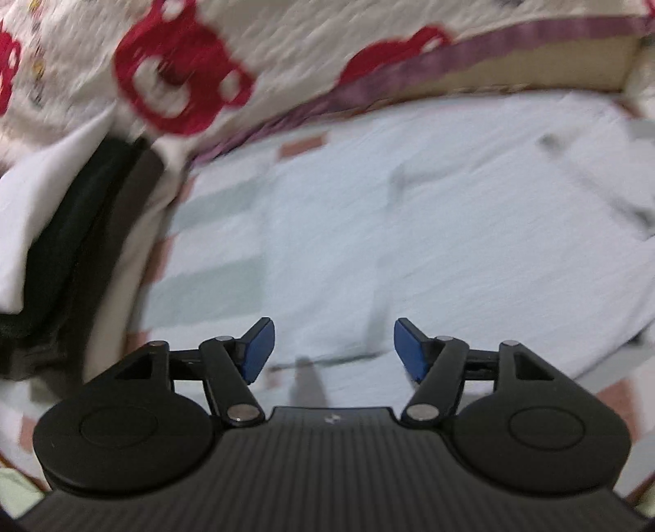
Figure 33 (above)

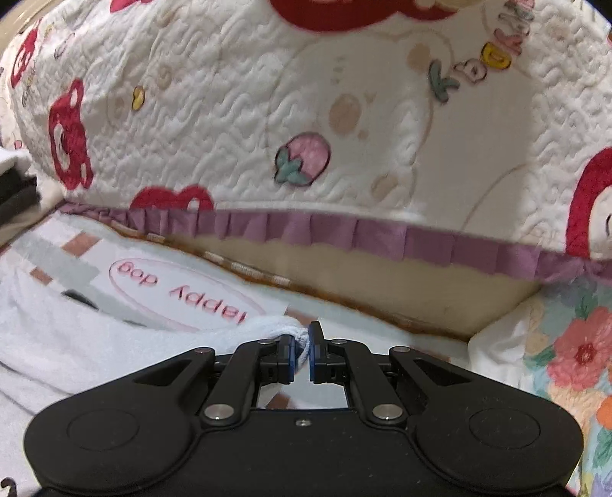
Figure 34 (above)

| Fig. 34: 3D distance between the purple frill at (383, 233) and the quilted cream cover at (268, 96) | 21.7 centimeters |
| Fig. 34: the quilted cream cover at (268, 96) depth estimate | 29.5 centimeters |
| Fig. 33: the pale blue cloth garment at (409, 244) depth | 26.8 centimeters |
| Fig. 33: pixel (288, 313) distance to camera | 25.4 centimeters |
